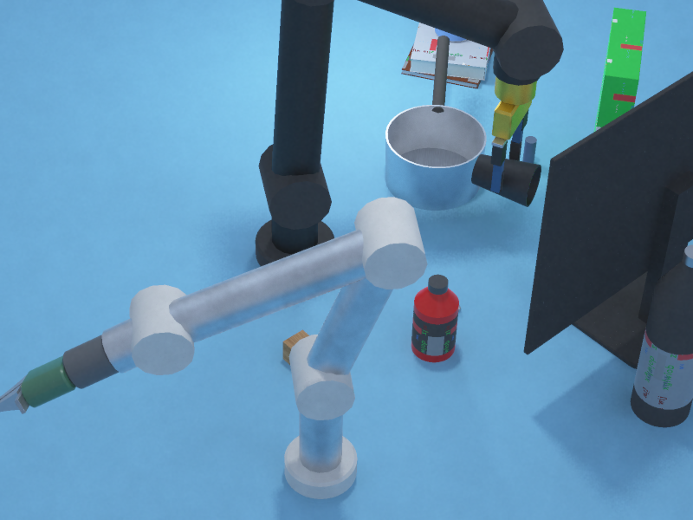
Depth of the cylinder located at (529, 149) from the viewer?
Options: 2.7 m | 1.9 m
2.7 m
Depth of the pot located at (434, 146) from the viewer?
Options: 5.2 m | 1.5 m | 2.8 m | 0.8 m
2.8 m
Depth of the cup located at (514, 178) from the viewer?
Options: 1.8 m | 2.5 m | 3.5 m
2.5 m
